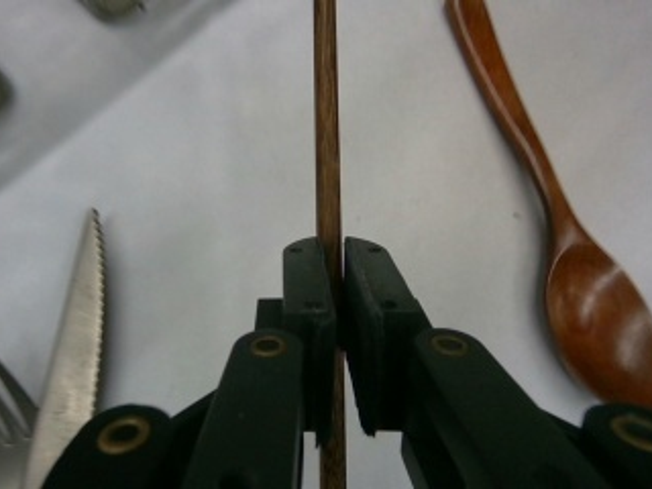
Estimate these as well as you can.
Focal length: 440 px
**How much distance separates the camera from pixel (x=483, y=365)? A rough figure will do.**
0.06 metres.

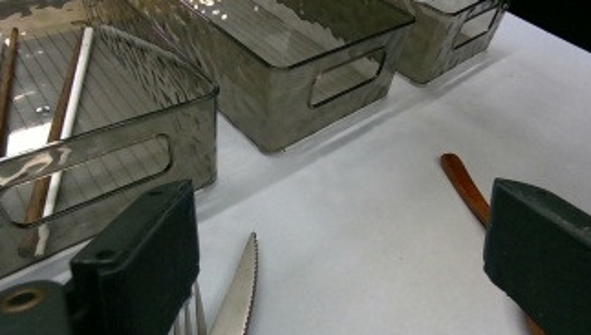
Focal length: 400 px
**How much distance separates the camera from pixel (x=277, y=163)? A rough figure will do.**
0.30 metres.

